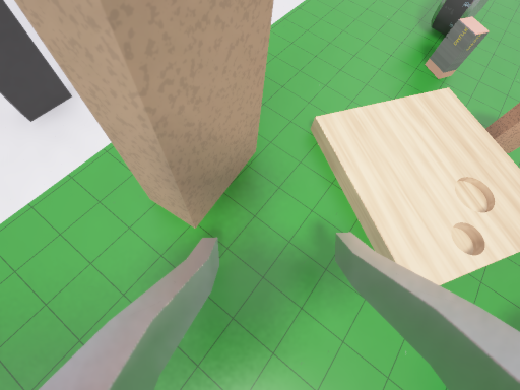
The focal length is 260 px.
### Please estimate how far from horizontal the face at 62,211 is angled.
Approx. 0 degrees

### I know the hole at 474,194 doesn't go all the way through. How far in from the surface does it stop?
Approx. 7 millimeters

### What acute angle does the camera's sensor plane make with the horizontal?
Approx. 27 degrees

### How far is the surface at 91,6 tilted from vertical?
Approx. 0 degrees

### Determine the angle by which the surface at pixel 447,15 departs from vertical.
Approx. 14 degrees

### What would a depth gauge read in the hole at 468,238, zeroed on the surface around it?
Approx. 11 millimeters

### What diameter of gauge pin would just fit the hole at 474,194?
Approx. 33 millimeters

